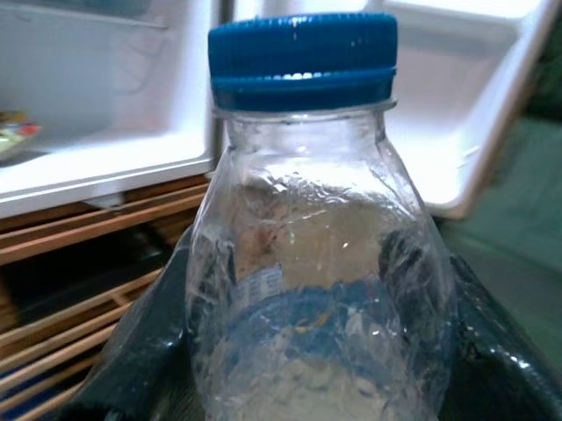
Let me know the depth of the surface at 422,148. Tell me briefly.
Approximately 49.9cm.
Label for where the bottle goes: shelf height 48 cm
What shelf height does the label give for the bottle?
48 cm
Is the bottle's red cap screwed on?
The cap is blue, not red
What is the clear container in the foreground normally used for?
Holding drinks
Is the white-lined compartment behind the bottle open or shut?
It is open, with its white interior showing.
